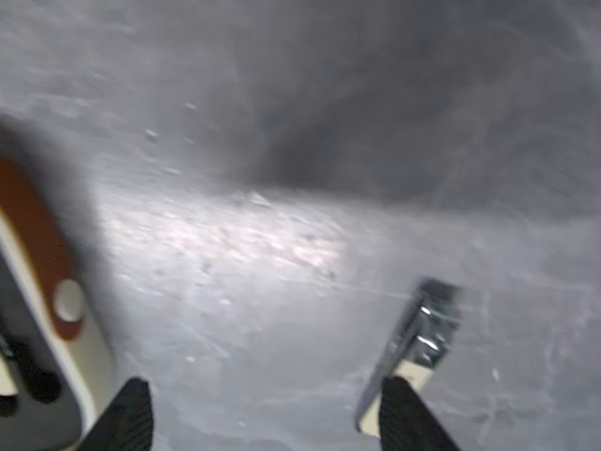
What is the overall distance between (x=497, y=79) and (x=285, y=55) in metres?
0.061

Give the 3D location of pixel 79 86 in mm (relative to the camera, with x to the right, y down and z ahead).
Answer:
(-65, -38, 119)

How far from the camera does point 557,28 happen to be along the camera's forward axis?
127 mm

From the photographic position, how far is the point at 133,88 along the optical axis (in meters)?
0.121

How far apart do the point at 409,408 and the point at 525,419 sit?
0.110 metres

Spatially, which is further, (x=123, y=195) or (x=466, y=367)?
(x=466, y=367)

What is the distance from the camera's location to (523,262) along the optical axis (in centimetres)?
15.5

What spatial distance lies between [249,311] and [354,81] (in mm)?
78

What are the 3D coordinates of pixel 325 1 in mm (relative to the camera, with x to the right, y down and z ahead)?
(7, -58, 117)

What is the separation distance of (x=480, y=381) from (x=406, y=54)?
4.31 inches

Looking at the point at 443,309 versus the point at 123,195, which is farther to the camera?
the point at 443,309

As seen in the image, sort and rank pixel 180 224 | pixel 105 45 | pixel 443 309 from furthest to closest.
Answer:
1. pixel 443 309
2. pixel 180 224
3. pixel 105 45

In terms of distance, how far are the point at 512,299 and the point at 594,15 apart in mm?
84

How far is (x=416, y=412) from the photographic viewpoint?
9.1 cm

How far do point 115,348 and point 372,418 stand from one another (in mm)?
93

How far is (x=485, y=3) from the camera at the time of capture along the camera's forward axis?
0.122 metres

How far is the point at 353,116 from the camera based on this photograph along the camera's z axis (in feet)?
0.430

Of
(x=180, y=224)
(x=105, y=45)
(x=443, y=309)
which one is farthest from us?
(x=443, y=309)

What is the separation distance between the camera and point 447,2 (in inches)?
4.77

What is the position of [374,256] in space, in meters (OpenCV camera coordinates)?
(0.023, 0.008, 0.150)

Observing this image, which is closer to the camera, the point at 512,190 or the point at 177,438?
the point at 512,190

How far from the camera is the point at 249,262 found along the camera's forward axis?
146 mm

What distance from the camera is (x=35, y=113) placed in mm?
120
